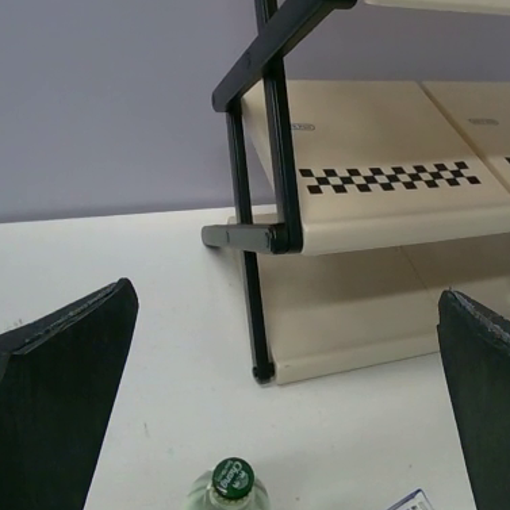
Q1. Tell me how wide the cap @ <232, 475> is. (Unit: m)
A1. approximately 0.027 m

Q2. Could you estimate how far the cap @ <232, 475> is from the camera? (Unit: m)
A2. approximately 0.338 m

